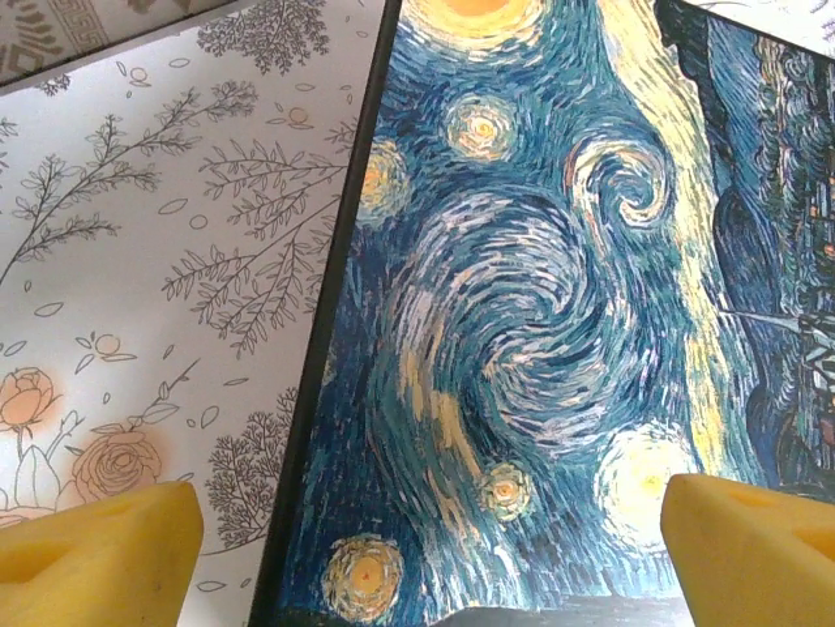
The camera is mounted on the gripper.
Compute the distance from the fingertips to the lid at (522, 301). [mm] Roughly is fine. Tell me briefly.
=> roughly 56 mm
